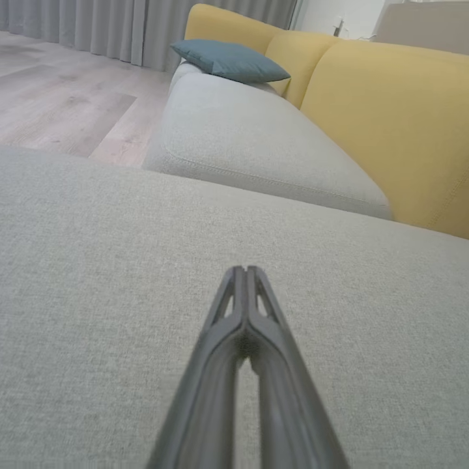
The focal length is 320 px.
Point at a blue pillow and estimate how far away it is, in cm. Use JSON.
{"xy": [230, 60], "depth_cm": 154.1}
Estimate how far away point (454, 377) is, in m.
0.252
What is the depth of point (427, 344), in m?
0.273
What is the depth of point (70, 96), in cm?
179.5
